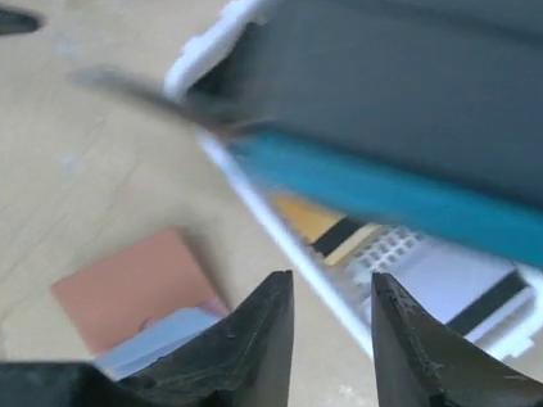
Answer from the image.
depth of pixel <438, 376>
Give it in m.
0.075 m
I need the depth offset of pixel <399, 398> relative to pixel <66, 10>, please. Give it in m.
-0.364 m
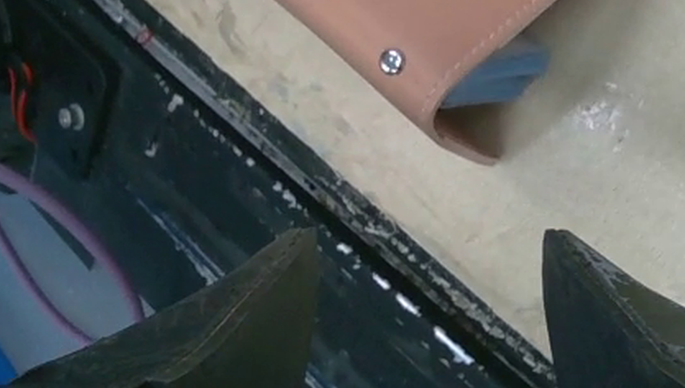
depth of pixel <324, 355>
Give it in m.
0.308 m
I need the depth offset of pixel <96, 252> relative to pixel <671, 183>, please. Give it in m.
0.181 m
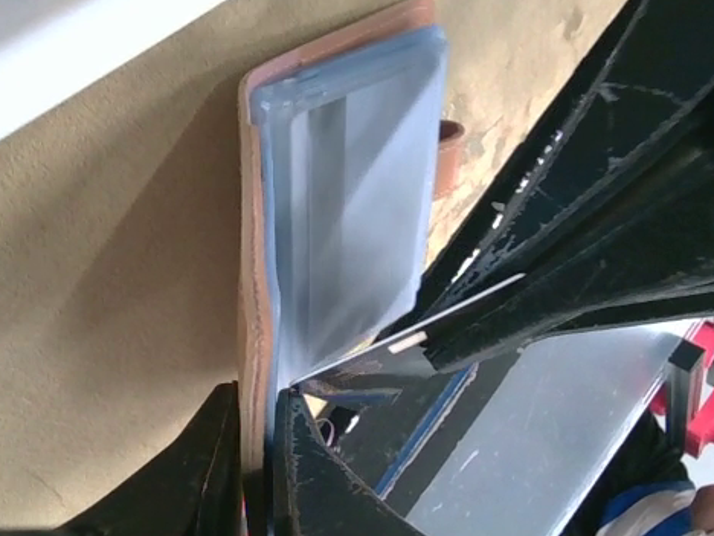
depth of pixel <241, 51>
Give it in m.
0.154 m
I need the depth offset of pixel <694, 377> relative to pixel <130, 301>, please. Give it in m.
0.579 m
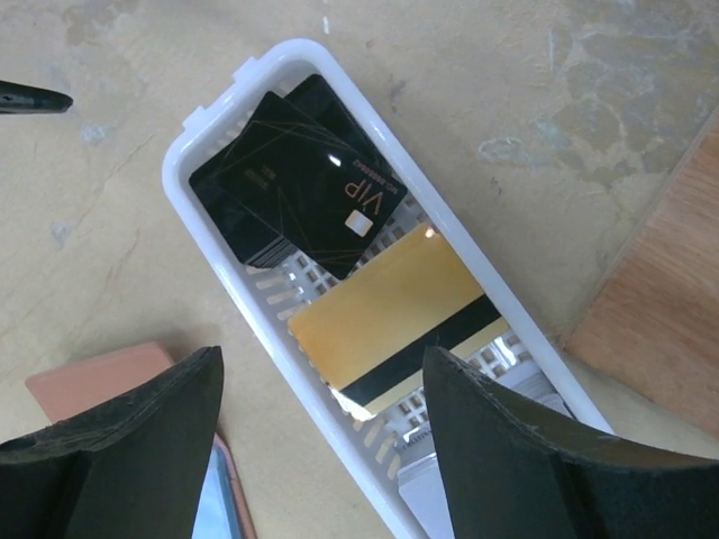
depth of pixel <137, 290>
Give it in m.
0.297 m
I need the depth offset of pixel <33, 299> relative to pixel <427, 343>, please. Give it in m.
0.087 m
